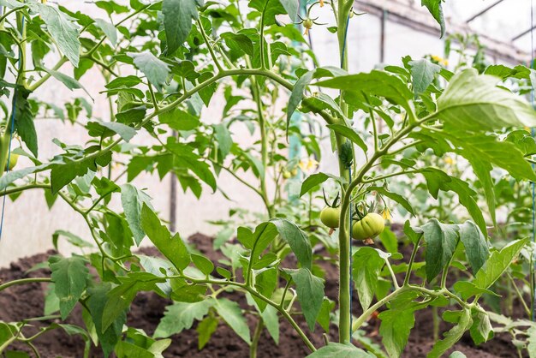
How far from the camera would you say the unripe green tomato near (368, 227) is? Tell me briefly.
Around 131.8 cm.
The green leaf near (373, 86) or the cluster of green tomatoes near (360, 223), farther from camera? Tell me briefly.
Farther: the cluster of green tomatoes
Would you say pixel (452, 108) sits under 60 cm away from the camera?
no
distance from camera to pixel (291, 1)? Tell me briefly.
Its depth is about 116.4 cm.
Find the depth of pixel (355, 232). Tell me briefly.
132.9 cm from the camera.
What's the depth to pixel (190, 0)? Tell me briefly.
The depth is 111.8 cm.
